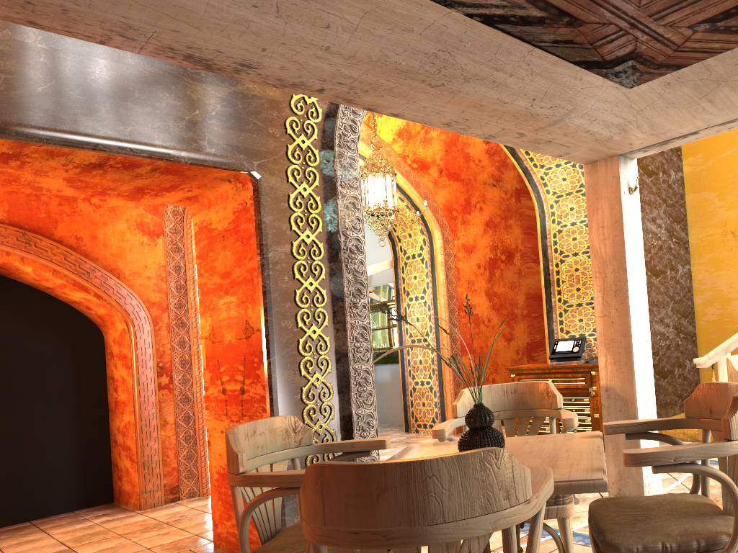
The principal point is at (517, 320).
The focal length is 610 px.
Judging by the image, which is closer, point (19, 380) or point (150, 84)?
point (150, 84)

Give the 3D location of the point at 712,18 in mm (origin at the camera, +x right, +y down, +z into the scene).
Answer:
(702, -1116, 2265)

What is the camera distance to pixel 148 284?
6.53m

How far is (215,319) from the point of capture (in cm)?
469

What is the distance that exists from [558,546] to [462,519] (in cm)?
172

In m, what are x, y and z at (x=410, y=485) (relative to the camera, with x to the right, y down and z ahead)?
(-0.26, 0.41, 1.53)

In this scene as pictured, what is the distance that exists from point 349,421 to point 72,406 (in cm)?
410

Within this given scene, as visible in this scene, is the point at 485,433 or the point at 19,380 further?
the point at 19,380

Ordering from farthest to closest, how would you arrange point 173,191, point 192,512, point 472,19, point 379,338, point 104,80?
point 379,338
point 192,512
point 173,191
point 104,80
point 472,19

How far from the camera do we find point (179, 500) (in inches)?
260

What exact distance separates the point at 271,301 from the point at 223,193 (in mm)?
959

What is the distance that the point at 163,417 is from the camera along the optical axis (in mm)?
6545

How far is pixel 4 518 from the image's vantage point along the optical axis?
615cm

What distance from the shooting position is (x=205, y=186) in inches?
172

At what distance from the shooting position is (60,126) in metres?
3.37

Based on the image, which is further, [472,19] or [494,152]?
[494,152]

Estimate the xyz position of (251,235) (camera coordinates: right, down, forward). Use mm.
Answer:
(-1851, -586, 4250)

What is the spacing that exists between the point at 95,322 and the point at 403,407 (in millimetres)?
4662

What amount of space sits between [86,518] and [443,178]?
6.37m

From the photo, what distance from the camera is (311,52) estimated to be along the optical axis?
2.05 meters

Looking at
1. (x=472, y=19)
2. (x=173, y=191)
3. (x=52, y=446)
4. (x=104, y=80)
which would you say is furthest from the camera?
(x=52, y=446)

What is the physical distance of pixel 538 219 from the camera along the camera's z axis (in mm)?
8174

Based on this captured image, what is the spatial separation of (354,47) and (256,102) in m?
2.55
